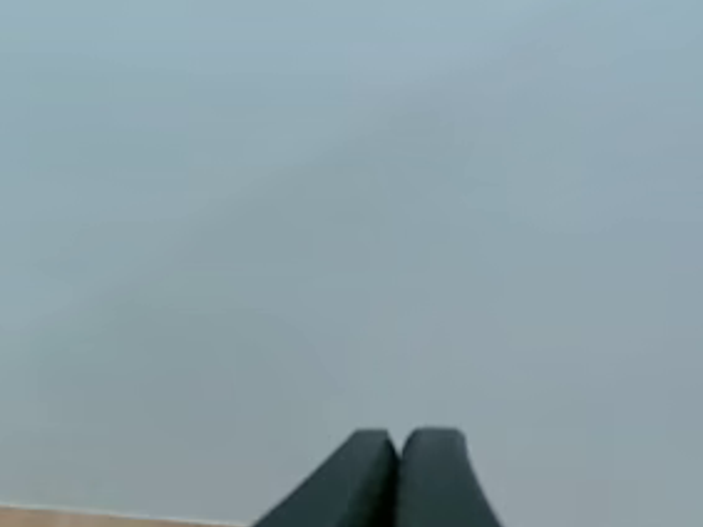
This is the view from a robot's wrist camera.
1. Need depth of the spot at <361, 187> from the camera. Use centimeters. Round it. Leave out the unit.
53
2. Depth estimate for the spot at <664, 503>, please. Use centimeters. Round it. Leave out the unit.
58
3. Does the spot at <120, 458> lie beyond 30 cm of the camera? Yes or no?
yes
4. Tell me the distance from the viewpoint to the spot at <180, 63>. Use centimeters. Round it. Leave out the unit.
51
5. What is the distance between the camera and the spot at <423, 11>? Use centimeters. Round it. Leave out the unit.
48
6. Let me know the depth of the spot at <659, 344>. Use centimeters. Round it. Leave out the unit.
54
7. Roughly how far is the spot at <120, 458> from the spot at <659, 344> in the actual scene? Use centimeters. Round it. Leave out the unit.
34
